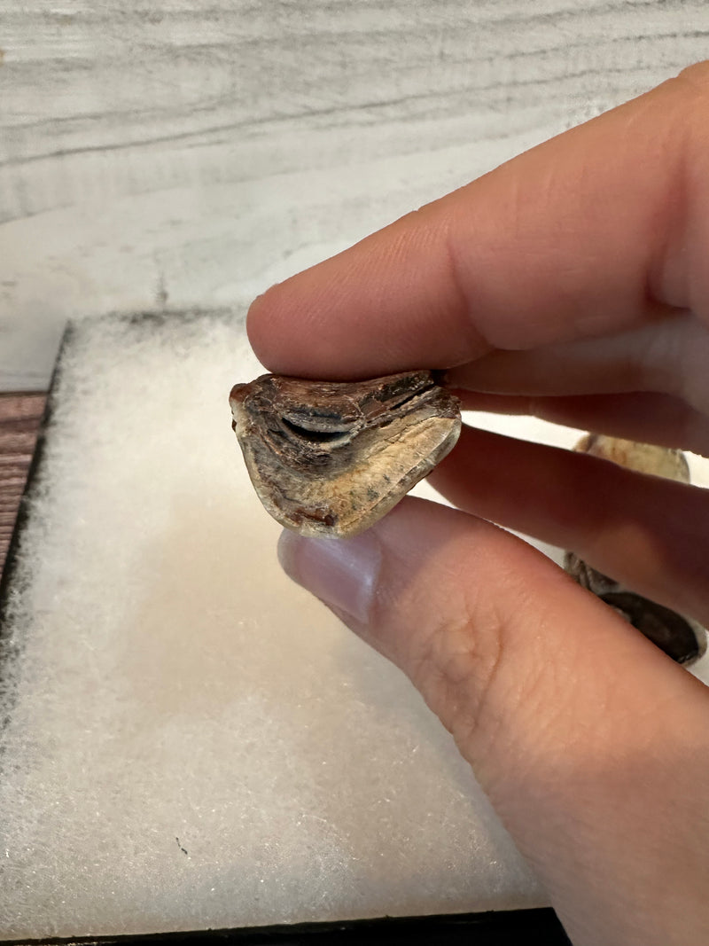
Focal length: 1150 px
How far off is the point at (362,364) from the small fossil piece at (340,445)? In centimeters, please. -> 2 centimeters
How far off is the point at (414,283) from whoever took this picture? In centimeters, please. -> 14 centimeters
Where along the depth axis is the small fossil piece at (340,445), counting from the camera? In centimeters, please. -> 13 centimeters
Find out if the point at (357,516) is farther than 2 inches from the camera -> Yep
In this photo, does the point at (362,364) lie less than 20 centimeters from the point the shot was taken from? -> Yep
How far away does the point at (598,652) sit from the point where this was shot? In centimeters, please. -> 12 centimeters
